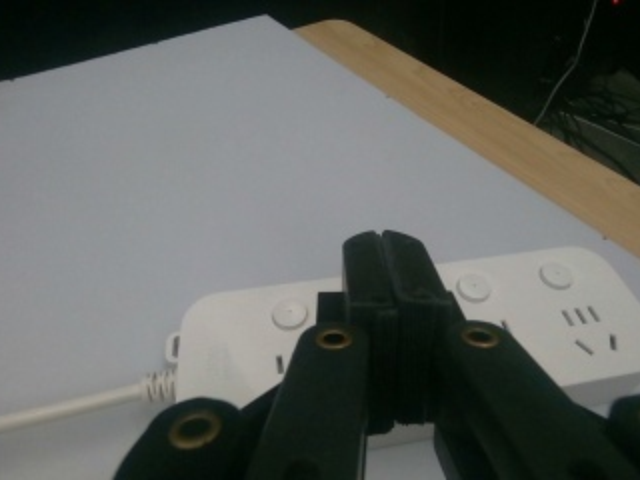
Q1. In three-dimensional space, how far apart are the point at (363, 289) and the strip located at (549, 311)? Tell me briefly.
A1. roughly 146 mm

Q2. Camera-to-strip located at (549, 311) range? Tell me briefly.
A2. Roughly 188 mm.

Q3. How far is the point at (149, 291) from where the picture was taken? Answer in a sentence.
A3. It's roughly 233 mm from the lens.

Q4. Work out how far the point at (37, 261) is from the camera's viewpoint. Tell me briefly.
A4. Looks like 244 mm.

